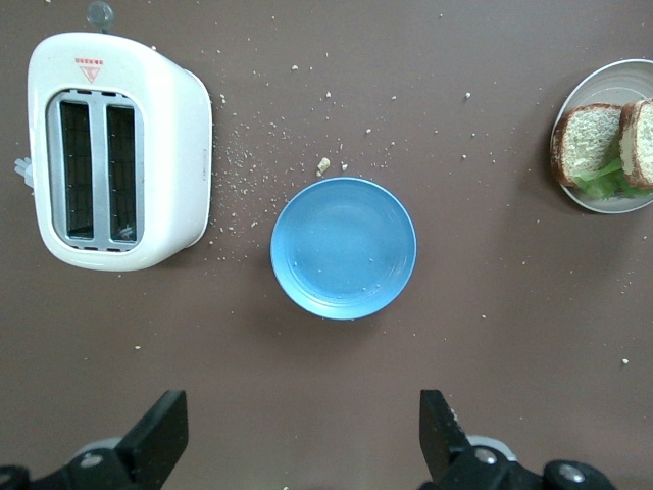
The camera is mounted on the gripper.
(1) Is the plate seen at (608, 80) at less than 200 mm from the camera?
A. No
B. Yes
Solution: A
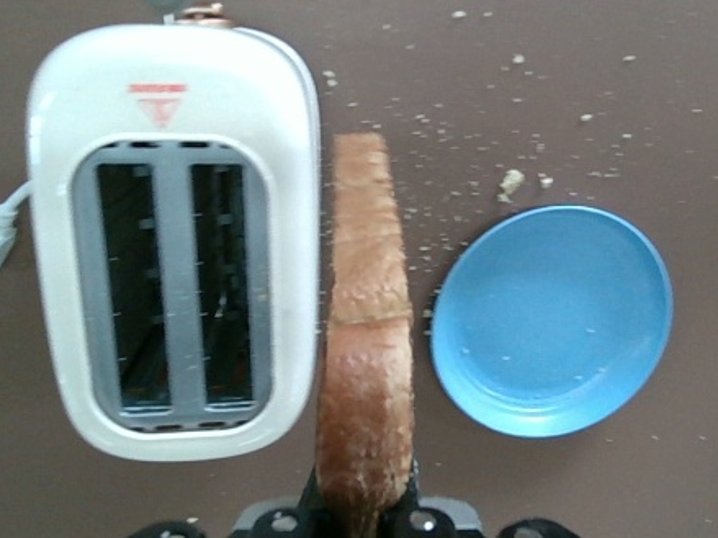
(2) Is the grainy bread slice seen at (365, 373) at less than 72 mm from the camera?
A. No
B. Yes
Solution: A
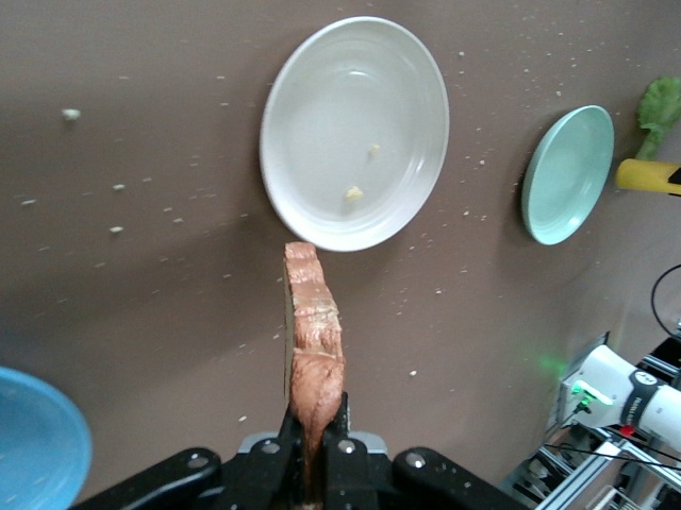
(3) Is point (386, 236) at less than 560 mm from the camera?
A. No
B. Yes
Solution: B
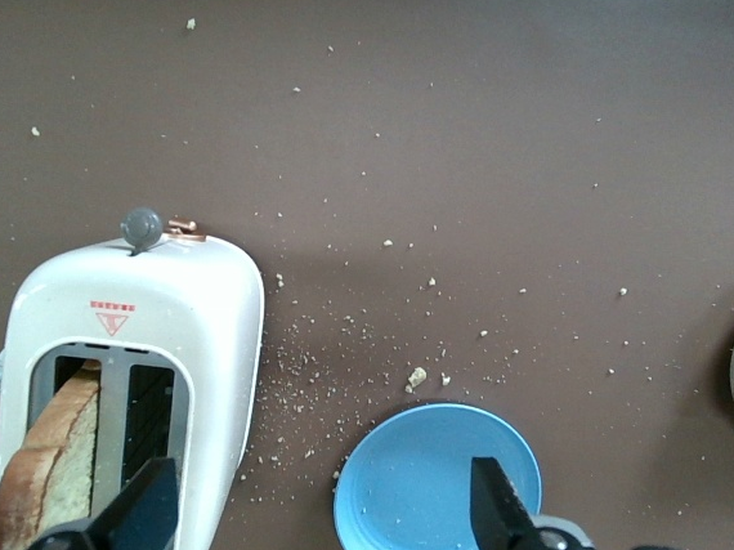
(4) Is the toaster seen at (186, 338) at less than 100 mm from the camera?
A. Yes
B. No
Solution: B
